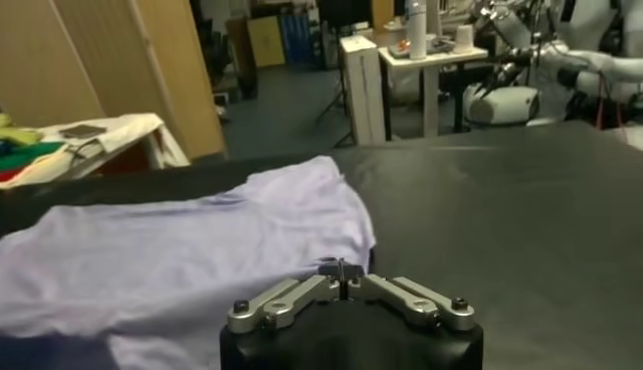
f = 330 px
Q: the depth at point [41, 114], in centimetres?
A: It's roughly 205.2 centimetres from the lens.
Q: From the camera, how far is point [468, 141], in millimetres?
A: Roughly 575 millimetres from the viewpoint.
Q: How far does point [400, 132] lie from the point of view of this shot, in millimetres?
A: Approximately 2905 millimetres.
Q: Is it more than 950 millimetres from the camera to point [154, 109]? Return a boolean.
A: true
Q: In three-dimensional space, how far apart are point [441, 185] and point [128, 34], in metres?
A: My estimate is 2.183 metres.
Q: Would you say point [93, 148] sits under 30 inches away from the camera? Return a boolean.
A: false
